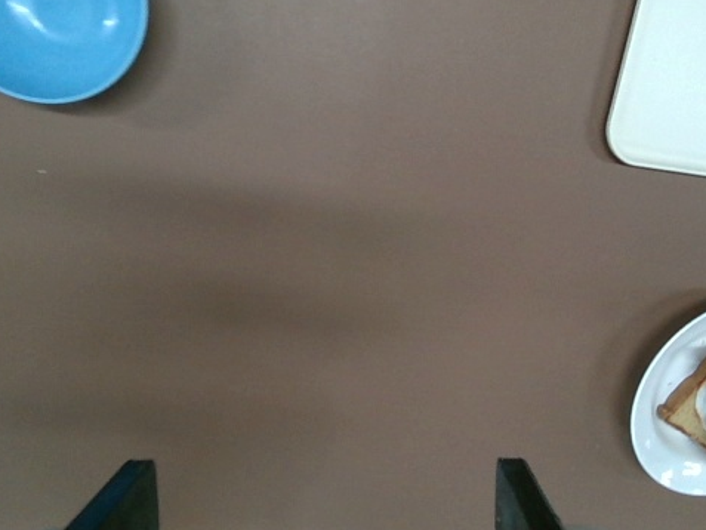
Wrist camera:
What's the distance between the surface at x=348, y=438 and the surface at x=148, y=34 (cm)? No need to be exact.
39 cm.
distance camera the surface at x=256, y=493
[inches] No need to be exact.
22 in.
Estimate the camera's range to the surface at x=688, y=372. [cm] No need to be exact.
57 cm.
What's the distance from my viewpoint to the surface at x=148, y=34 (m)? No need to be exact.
0.42 m.
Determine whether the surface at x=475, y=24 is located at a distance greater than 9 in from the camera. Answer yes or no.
Yes.
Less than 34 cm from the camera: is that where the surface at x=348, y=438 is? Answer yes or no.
No.
